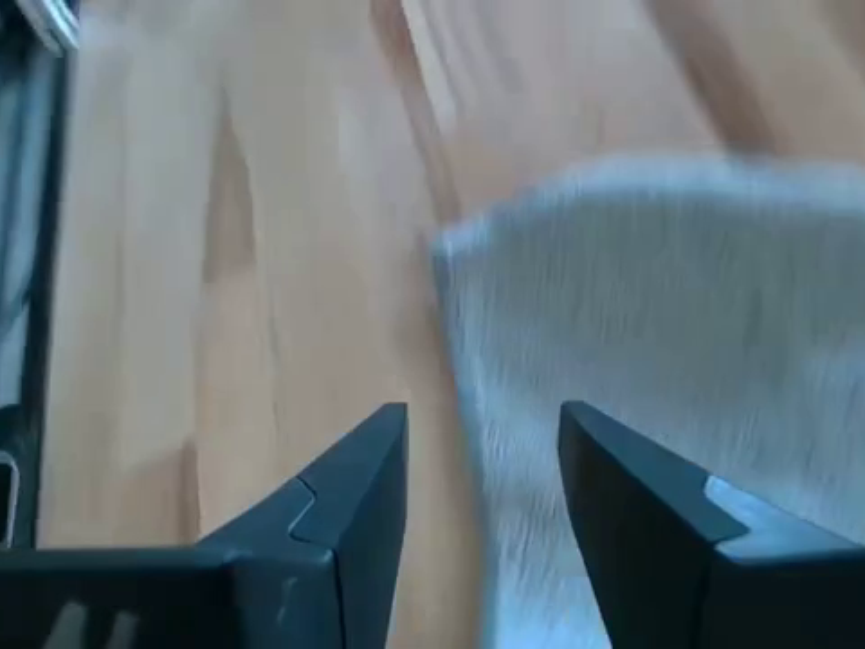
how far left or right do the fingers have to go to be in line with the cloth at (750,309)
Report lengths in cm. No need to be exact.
right by 8 centimetres
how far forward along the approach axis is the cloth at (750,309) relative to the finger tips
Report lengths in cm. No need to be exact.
about 6 centimetres
